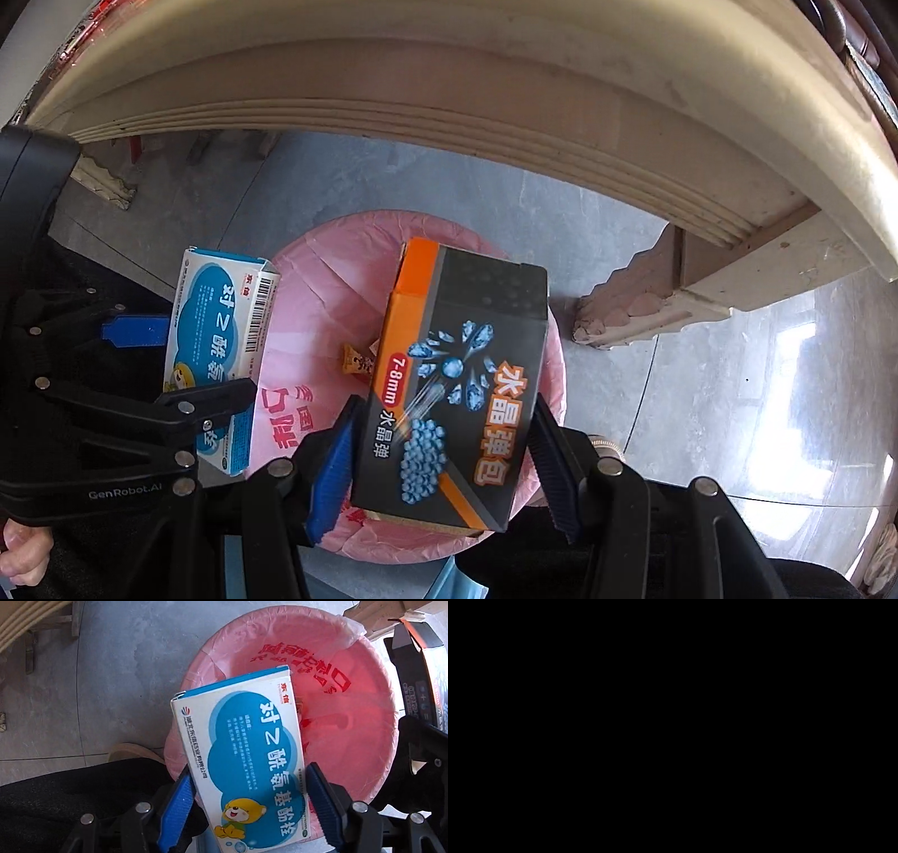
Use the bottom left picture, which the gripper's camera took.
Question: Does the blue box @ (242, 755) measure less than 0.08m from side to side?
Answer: Yes

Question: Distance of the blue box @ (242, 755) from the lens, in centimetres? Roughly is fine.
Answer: Somewhere near 10cm.

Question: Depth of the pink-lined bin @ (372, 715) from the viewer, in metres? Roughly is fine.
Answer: Estimated at 0.25m.

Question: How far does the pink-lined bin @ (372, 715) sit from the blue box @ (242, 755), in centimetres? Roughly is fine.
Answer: approx 22cm

